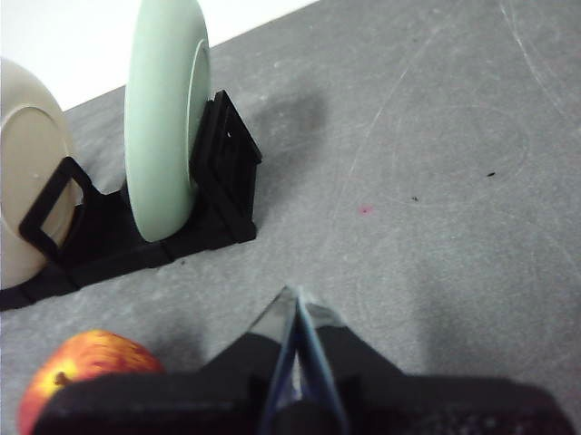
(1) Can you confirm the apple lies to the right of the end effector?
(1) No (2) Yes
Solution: (1)
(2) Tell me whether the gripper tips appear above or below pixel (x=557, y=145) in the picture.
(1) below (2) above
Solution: (1)
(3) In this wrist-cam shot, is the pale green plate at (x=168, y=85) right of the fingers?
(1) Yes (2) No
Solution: (2)
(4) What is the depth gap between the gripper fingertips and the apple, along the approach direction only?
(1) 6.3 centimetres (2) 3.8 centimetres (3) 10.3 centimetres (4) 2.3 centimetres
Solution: (1)
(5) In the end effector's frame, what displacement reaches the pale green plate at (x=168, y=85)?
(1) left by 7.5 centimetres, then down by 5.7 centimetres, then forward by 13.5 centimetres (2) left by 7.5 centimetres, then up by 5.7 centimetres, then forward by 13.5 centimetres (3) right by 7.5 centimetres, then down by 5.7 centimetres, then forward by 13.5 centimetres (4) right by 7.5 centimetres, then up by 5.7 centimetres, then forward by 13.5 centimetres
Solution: (2)
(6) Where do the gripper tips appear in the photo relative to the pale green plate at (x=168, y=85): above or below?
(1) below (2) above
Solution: (1)
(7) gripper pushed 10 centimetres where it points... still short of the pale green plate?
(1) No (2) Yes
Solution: (2)
